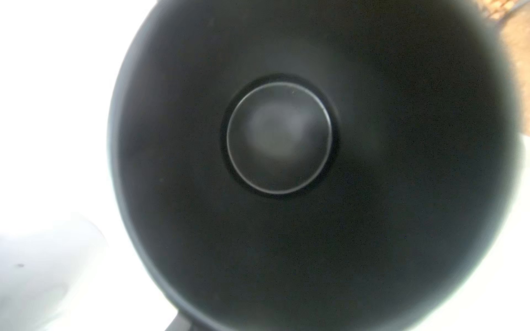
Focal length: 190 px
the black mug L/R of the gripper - Right
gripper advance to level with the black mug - 5.9 centimetres
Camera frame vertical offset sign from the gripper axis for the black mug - Up
